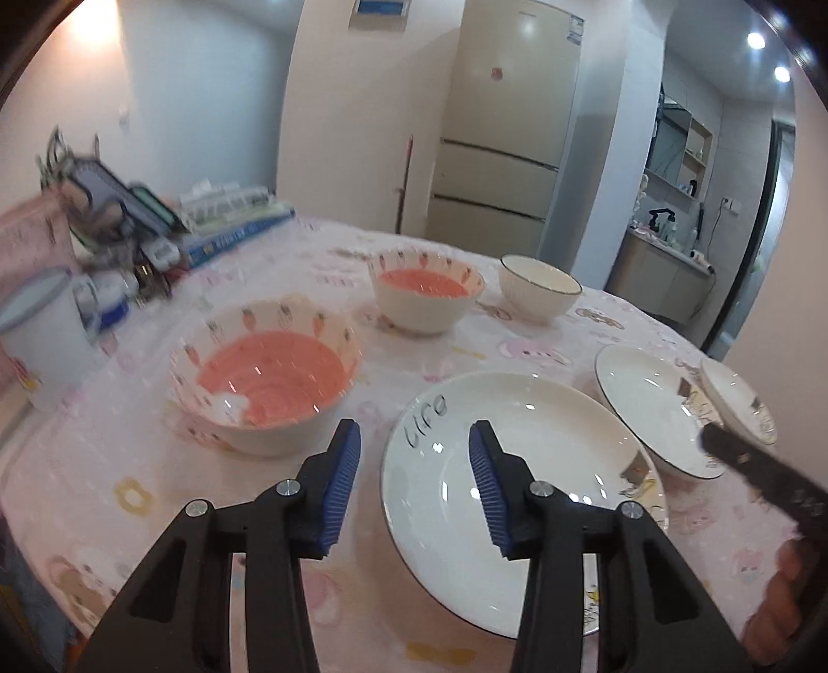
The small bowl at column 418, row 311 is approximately 3.9 inches in width.
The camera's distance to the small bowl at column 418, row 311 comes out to 11.4 inches.
